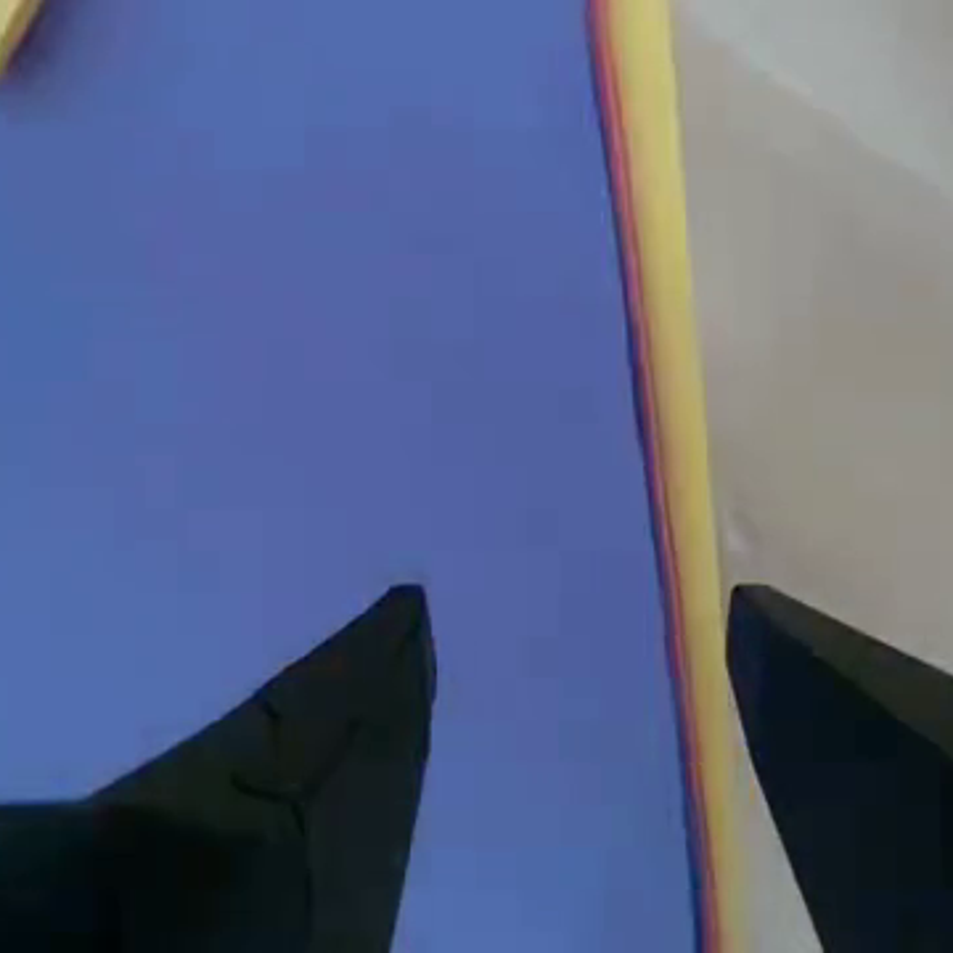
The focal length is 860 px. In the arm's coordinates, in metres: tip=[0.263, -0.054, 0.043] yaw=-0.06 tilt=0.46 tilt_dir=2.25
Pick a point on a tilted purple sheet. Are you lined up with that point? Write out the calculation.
Tilted purple sheet: at (146, 398)
Where the gripper would land: (656, 578)
Gap right in the image ≈ -0.107 m
Gap up in the image ≈ 0.033 m
Image right, in the arm's axes = (cos(yaw), sin(yaw)) = (cos(-0.06), sin(-0.06)) = (0.998, -0.060)
Image up, in the arm's axes = (-sin(yaw), cos(yaw)) = (0.060, 0.998)
Move = gap right × image right + gap up × image up = -0.107 × (0.998, -0.060) + 0.033 × (0.060, 0.998) = (-0.105, 0.039) m
Goal = tip + move = (0.263, -0.054) + (-0.105, 0.039) = (0.158, -0.015) m
Length of the move = √((-0.105)² + 0.039²) = 0.112 m
Lined up (within 0.02 m)? 0.112 ≥ 0.02, so no
